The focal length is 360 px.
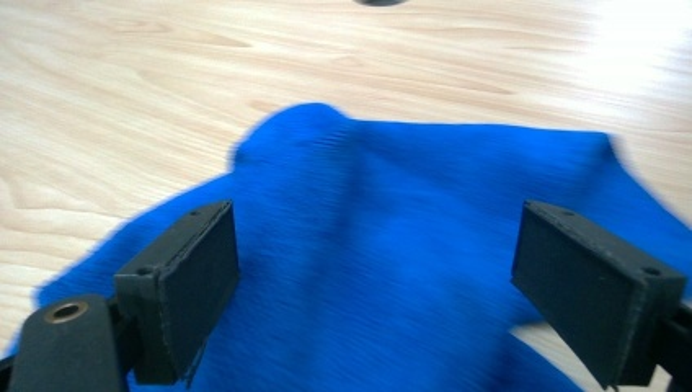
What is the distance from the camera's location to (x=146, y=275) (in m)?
0.063

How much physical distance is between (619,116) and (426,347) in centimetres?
16.9

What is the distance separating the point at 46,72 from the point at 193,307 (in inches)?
10.55

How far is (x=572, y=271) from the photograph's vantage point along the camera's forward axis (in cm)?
7.7

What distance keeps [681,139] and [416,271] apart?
0.527ft

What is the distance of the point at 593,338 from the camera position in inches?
2.79

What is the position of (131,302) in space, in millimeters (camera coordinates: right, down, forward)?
(-38, 19, 63)

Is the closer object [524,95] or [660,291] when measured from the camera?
[660,291]

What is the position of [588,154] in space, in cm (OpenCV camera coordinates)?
(11.3, -1.9, 16.4)

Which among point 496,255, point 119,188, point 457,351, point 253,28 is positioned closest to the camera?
point 457,351

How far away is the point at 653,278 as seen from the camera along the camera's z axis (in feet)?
0.197

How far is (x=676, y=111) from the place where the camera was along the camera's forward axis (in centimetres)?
19.2

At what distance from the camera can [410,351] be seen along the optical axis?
0.126m

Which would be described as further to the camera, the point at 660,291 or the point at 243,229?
the point at 243,229

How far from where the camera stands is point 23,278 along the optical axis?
153 millimetres

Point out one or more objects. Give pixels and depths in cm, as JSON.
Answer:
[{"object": "cloth", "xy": [408, 245], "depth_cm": 15.0}]

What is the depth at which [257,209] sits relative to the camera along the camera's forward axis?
0.504ft

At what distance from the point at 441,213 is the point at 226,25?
22.1cm
